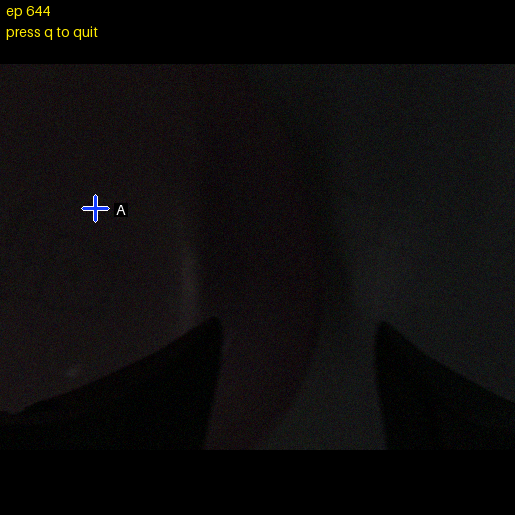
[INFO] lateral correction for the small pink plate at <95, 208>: Left
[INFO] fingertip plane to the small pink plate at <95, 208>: 4.3 cm
